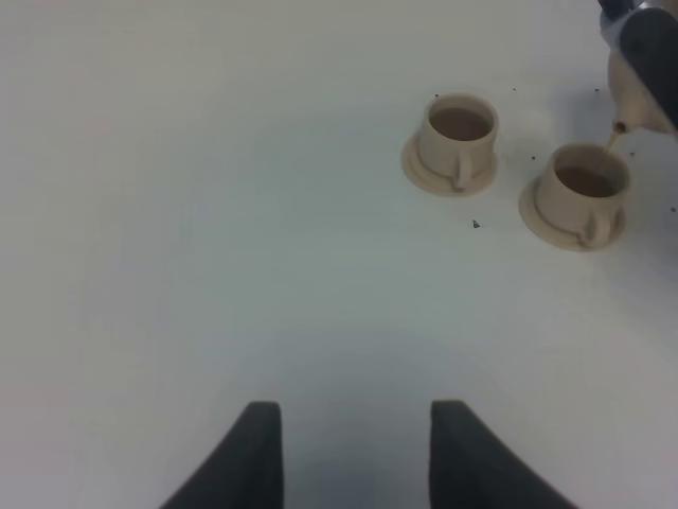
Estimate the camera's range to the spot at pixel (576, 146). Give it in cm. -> The depth is 43.6 cm.
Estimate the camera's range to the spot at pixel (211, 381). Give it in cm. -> The depth is 38.8 cm.
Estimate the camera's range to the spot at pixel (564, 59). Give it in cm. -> The depth is 57.0 cm.
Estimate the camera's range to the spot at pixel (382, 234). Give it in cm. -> The depth is 45.4 cm.
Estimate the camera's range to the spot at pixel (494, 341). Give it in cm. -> The depth is 40.5 cm.
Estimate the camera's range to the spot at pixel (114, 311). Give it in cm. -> The depth is 41.6 cm.
